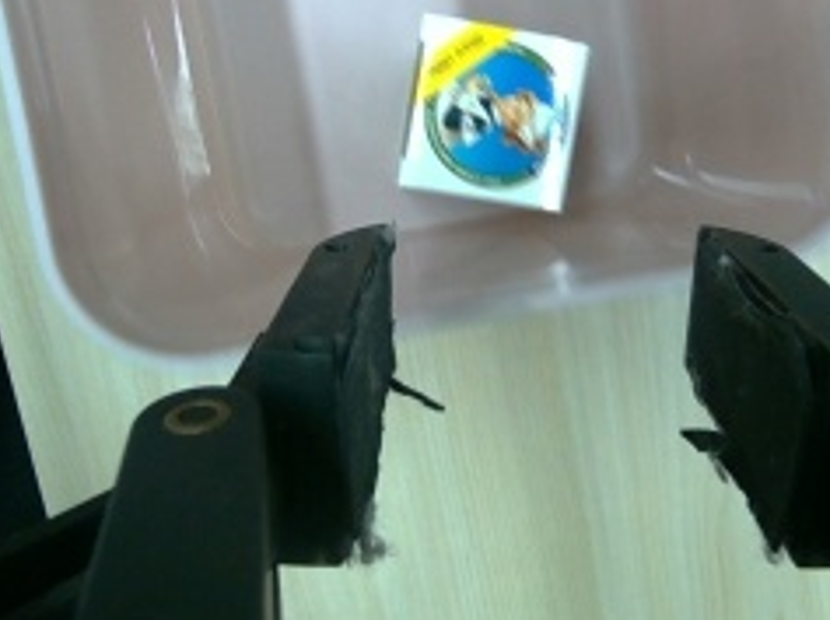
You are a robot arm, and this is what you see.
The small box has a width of 1.7 inches.
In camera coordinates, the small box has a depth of 7.8 inches.
